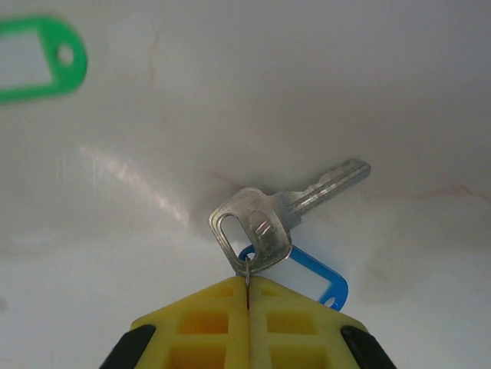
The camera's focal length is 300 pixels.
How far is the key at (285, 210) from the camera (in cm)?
10.4
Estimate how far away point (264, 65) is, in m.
0.090
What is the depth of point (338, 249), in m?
0.109
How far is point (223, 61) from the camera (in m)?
0.091
